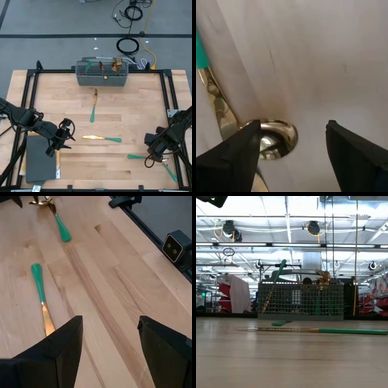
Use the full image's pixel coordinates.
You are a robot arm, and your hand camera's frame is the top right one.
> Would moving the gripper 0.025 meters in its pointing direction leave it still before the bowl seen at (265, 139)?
no
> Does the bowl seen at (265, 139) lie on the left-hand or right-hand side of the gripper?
Left for the bowl seen at (265, 139).
